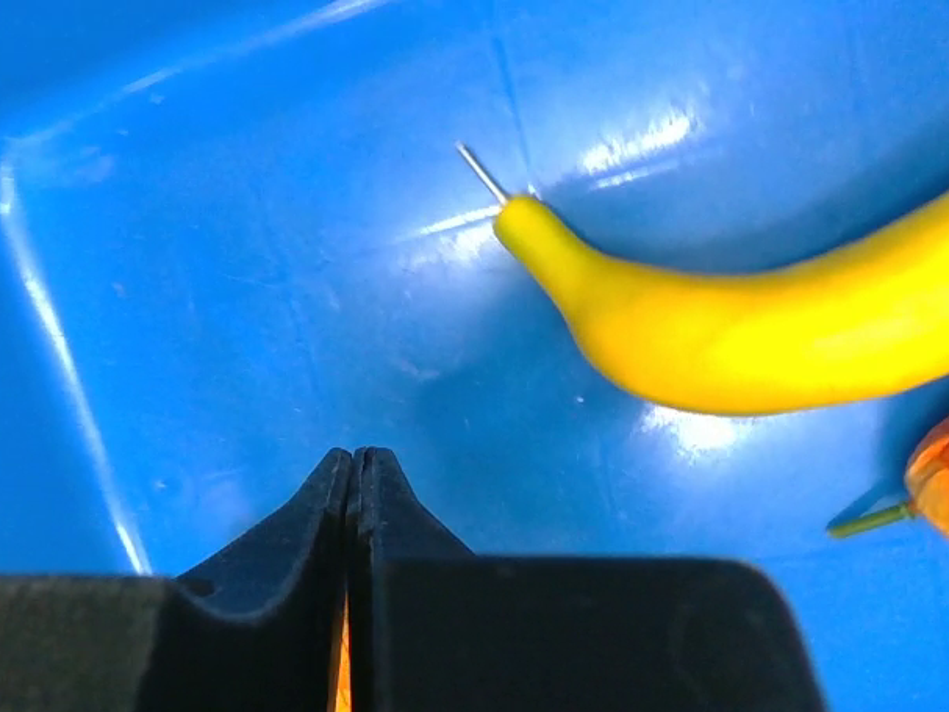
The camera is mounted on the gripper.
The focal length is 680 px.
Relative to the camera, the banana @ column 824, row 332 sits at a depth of 13.2 cm.
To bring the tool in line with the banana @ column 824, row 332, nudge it right.
